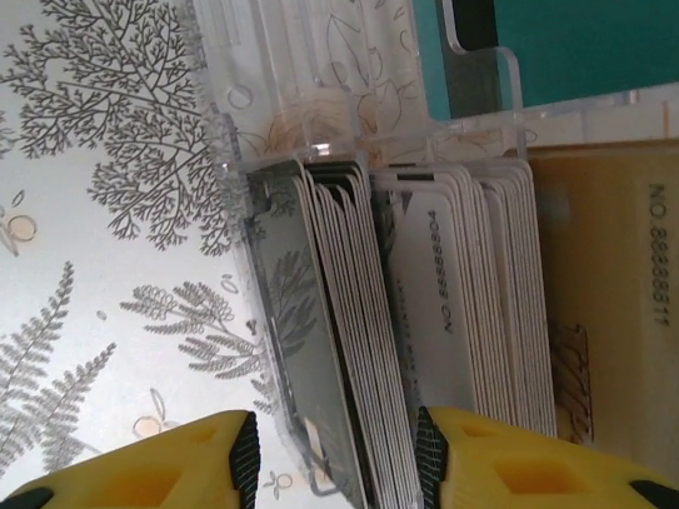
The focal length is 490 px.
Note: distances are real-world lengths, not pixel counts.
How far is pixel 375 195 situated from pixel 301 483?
4.82 inches

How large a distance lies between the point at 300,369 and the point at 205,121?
7.8cm

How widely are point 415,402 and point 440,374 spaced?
0.048 feet

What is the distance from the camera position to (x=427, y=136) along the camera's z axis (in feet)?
0.540

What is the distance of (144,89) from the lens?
0.458 ft

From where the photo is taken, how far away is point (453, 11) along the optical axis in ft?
0.320

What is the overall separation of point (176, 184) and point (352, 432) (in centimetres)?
8.8

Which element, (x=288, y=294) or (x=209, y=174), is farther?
(x=209, y=174)

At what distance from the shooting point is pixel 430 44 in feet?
0.340

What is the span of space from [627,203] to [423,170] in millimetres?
36

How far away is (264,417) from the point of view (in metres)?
0.169

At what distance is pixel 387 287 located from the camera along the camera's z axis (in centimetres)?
10.9

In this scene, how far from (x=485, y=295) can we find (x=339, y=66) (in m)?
0.094

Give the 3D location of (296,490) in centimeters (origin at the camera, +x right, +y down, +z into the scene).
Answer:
(-1.6, 8.6, 17.8)

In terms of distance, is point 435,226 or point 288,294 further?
point 288,294

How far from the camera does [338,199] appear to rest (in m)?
0.102

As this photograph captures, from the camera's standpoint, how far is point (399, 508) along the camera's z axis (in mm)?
121

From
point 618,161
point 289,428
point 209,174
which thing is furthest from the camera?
point 289,428

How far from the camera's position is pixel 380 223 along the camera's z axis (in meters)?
0.106

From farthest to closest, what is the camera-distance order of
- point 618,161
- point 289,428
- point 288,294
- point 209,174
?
point 289,428, point 209,174, point 288,294, point 618,161

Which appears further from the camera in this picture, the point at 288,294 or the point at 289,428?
the point at 289,428

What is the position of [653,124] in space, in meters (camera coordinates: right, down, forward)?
(0.119, -0.050, 0.185)

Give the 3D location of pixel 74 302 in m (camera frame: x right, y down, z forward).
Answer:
(-0.080, 0.014, 0.146)
